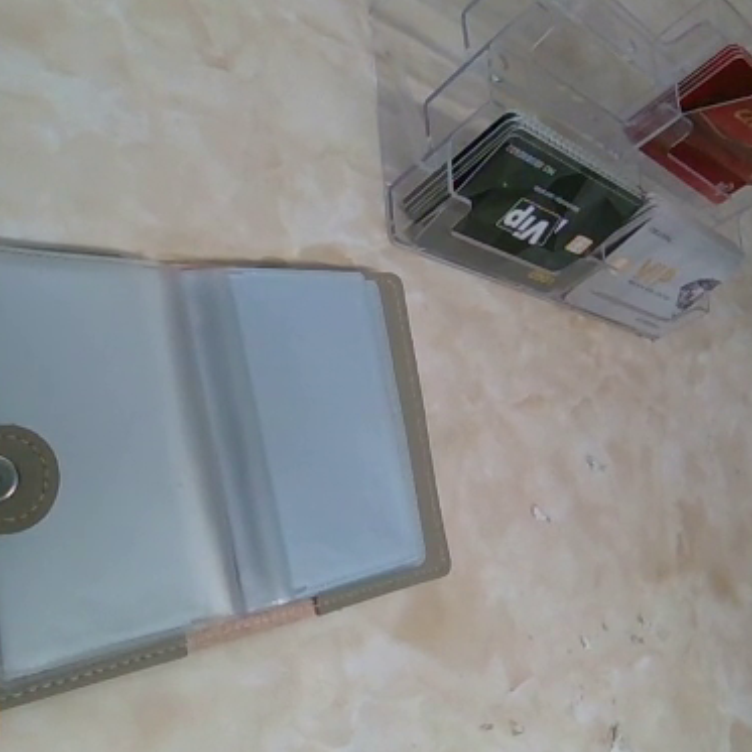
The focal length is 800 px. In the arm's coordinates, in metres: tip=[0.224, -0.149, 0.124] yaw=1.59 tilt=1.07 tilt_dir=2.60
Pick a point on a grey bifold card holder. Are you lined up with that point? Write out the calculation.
Grey bifold card holder: pixel (136, 462)
Spot straight below the gripper: (33, 701)
Gap right in the picture ≈ 0.015 m
Gap up in the picture ≈ 0.055 m
Picture right, in the arm's axes = (cos(yaw), sin(yaw)) = (cos(1.59), sin(1.59)) = (-0.019, 1.000)
Picture up, in the arm's axes = (-sin(yaw), cos(yaw)) = (-1.000, -0.019)
Move = gap right * picture right + gap up * picture up = 0.015 * (-0.019, 1.000) + 0.055 * (-1.000, -0.019) = (-0.055, 0.014) m
New position = tip + move = (0.224, -0.149) + (-0.055, 0.014) = (0.169, -0.135) m
Length of the move = sqrt((-0.055)^2 + 0.014^2) = 0.057 m
Lined up (within 0.02 m)? 0.057 >= 0.02, so no
